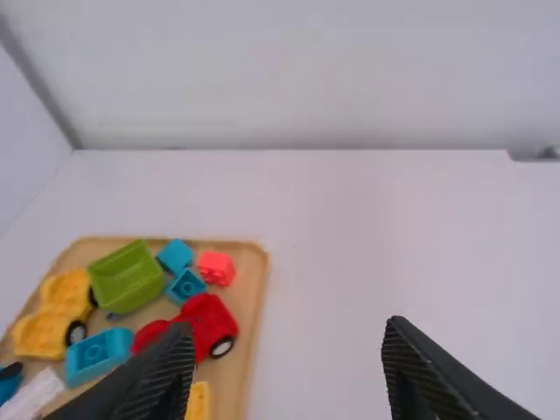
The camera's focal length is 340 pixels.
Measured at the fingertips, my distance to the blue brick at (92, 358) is 306 mm.
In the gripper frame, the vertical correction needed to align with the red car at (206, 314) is 160 mm down.
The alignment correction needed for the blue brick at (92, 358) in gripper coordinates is 184 mm to the left and 190 mm down.
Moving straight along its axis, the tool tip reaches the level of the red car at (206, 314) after 183 mm.
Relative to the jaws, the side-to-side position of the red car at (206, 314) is 78 mm to the left.
